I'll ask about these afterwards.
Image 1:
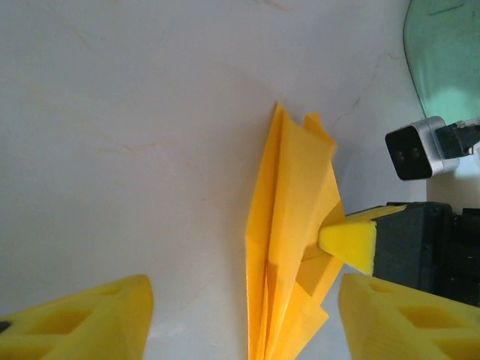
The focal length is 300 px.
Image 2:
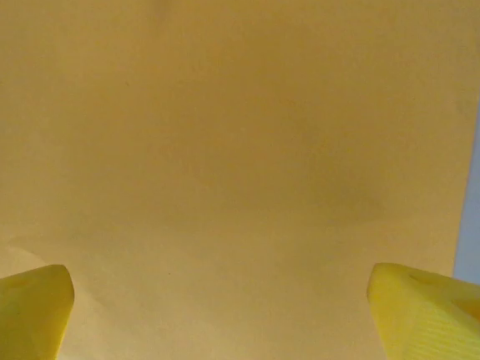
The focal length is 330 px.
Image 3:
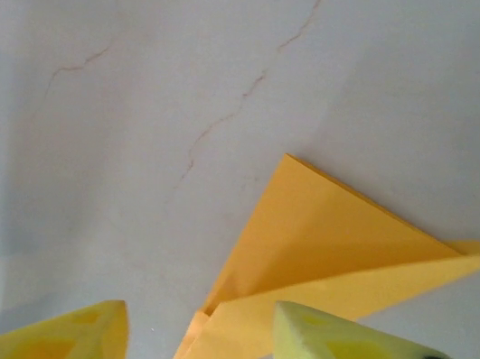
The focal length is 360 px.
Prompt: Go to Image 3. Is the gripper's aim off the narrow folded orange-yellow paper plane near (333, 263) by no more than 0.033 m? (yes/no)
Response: No.

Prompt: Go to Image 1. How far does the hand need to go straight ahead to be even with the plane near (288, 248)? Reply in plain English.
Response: The plane near (288, 248): 0.076 m.

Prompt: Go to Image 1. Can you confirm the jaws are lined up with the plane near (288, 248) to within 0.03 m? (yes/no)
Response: No.

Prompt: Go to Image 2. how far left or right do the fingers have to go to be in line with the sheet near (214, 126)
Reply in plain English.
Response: It comes to 0.002 m left.

